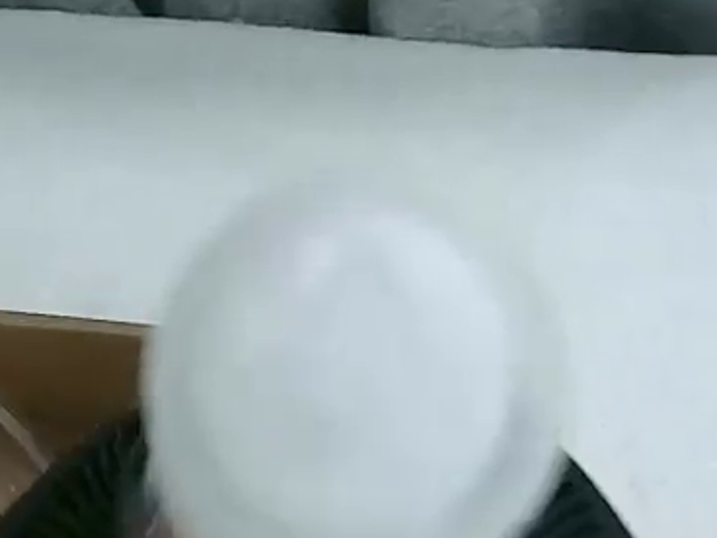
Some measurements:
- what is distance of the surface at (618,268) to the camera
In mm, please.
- 289 mm.
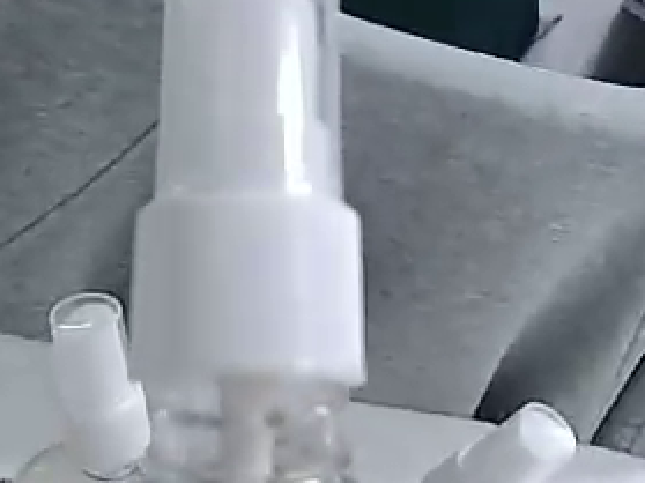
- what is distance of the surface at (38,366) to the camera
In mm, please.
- 472 mm.
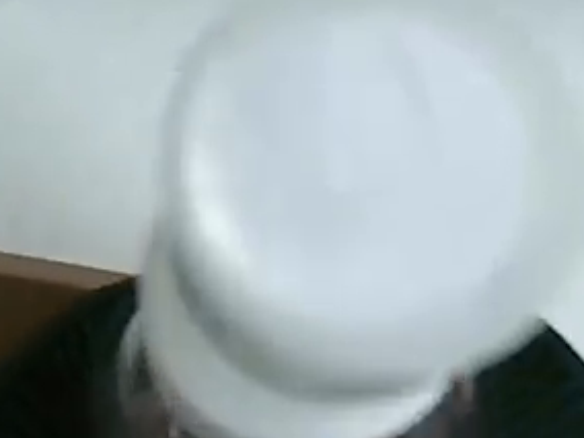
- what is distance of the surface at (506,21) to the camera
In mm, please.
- 245 mm.
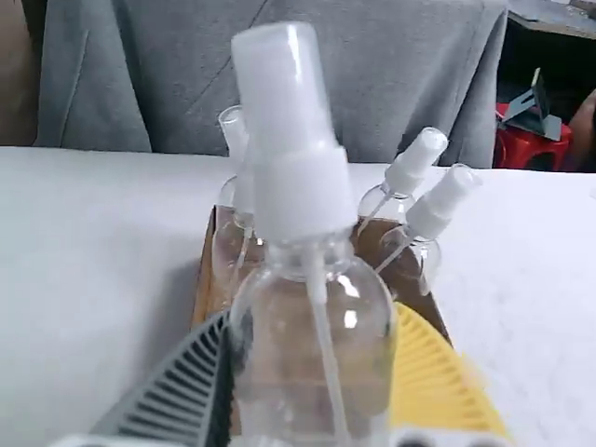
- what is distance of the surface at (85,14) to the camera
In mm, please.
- 370 mm.
